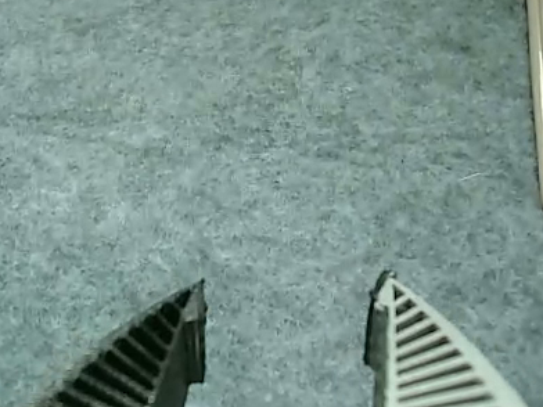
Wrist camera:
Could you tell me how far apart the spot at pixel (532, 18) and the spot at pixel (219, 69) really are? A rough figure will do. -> Straight line: 11 cm.
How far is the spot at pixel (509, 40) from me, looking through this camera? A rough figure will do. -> The spot at pixel (509, 40) sits about 22 cm away.
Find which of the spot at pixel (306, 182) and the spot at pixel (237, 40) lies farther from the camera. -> My answer is the spot at pixel (237, 40).
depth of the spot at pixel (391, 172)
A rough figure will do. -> About 20 cm from the camera.
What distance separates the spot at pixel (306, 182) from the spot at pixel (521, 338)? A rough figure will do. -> That's roughly 7 cm.
